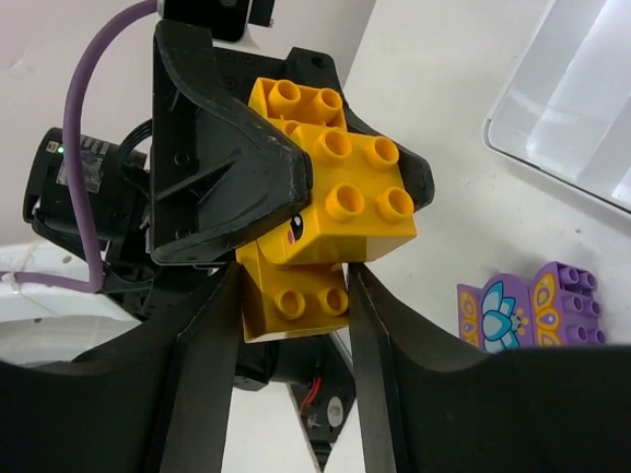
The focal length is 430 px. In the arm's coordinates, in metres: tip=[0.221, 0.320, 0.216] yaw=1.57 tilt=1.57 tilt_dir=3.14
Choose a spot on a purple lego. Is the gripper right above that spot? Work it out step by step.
Purple lego: at (548, 309)
Where the gripper would land: (296, 269)
Offset right in the image ≈ -0.017 m, ignoring height (the point only appears right of the landing spot because of the viewpoint)
Offset up in the image ≈ 0.030 m, ignoring height (the point only appears below the landing spot because of the viewpoint)
Image right, in the arm's axes = (cos(yaw), sin(yaw)) = (cos(1.57), sin(1.57)) = (0.001, 1.000)
Image up, in the arm's axes = (-sin(yaw), cos(yaw)) = (-1.000, 0.001)
Move = offset right * image right + offset up * image up = -0.017 * (0.001, 1.000) + 0.030 * (-1.000, 0.001) = (-0.030, -0.017) m
New position = tip + move = (0.221, 0.320) + (-0.030, -0.017) = (0.191, 0.303) m
Length of the move = sqrt((-0.030)^2 + (-0.017)^2) = 0.034 m
Lined up (within 0.02 m)? 0.034 >= 0.02, so no
